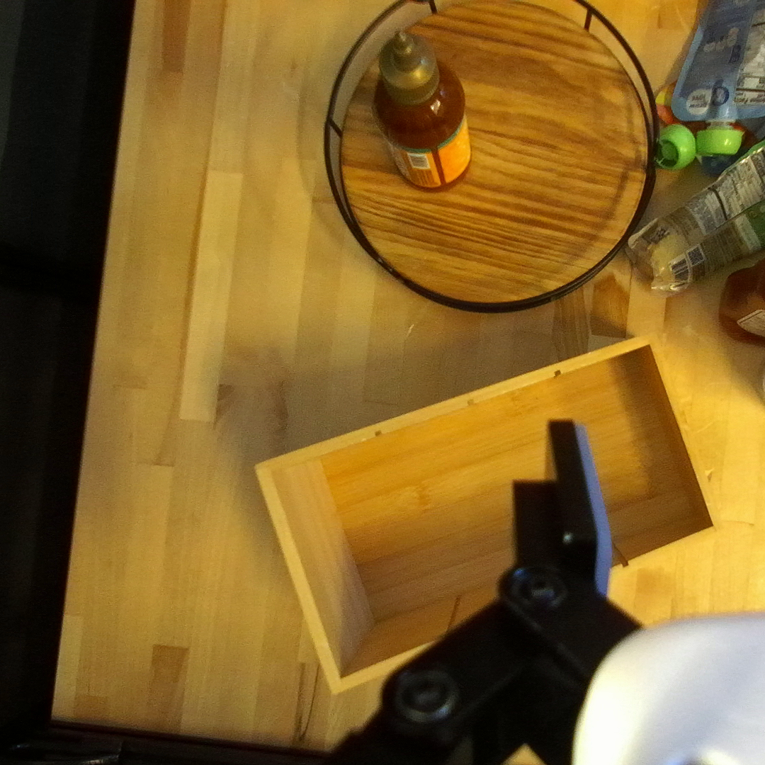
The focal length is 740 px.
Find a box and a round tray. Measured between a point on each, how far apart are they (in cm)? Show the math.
Box: at (392, 495), depth ≈ 56.2 cm
Round tray: at (496, 243), depth ≈ 55.1 cm
Gap in the image plane ≈ 20.4 cm
Depth gap = 56.2 − 55.1 = 1.1 cm
Total distance = √(gap in the image plane² + depth gap²) = √(20.4² + 1.1²) = 20.4 cm
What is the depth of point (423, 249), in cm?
55.2
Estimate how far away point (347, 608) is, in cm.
50.1
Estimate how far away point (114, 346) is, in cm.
58.0
